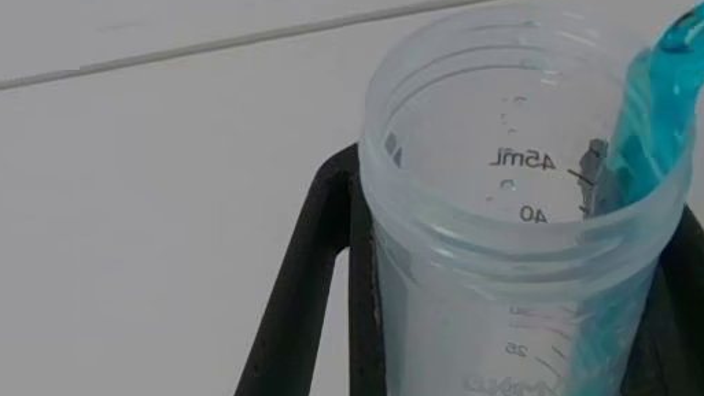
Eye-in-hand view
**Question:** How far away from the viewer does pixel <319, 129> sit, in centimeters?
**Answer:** 40.3

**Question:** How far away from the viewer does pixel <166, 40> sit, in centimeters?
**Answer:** 43.5

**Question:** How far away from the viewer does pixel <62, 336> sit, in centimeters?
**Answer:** 39.0

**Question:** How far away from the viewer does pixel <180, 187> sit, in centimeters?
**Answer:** 40.6

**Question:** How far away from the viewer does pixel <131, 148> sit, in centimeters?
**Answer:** 41.8

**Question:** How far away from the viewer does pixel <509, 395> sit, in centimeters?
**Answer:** 10.3

